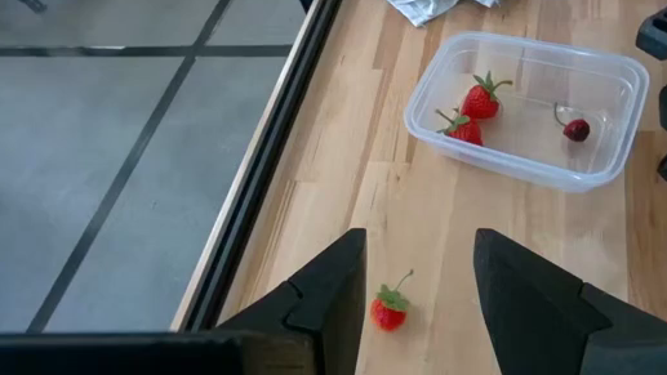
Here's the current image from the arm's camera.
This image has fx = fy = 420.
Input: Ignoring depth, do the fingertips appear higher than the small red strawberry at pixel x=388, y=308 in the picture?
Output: yes
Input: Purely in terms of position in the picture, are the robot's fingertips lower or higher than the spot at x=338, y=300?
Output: higher
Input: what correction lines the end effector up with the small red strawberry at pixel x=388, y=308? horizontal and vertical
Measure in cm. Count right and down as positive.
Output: (-1.2, 14.5)
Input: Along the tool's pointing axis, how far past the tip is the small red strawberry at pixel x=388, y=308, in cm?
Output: 16.6
